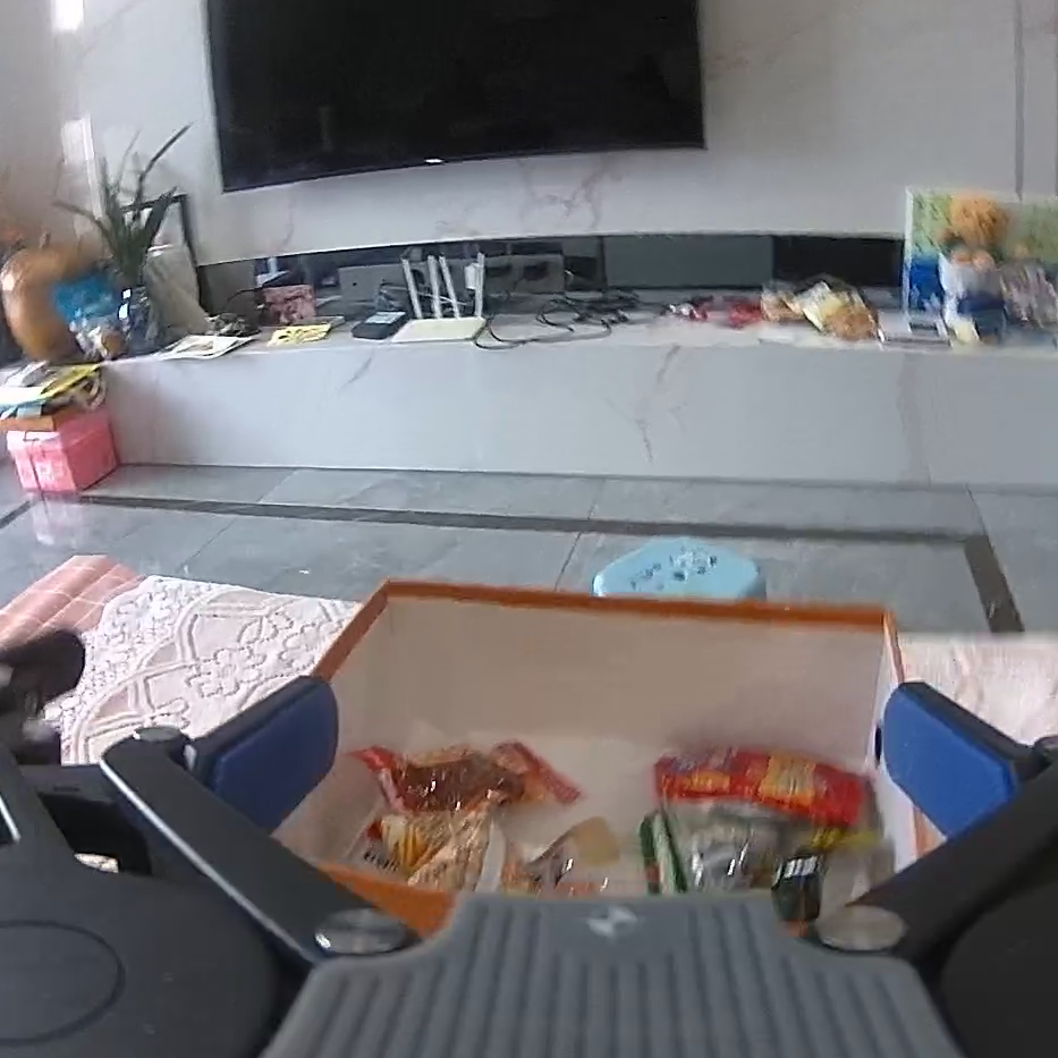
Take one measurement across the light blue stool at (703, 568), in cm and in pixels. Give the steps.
Physical size ≈ 21.9 cm
Opposite edges: (607, 566), (759, 570)
Apparent size = √((759 - 607)² + (570 - 566)²) = 152 px
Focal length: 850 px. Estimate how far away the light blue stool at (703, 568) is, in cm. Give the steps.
Depth = focal length × physical size / apparent size = 850 × 21.9 / 152 = 122.5 cm
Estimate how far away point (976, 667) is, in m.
0.55
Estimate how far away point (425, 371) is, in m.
1.83
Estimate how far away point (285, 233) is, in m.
2.02
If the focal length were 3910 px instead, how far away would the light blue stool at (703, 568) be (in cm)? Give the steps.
Depth = focal length × physical size / apparent size = 3910 × 21.9 / 152 = 563.3 cm
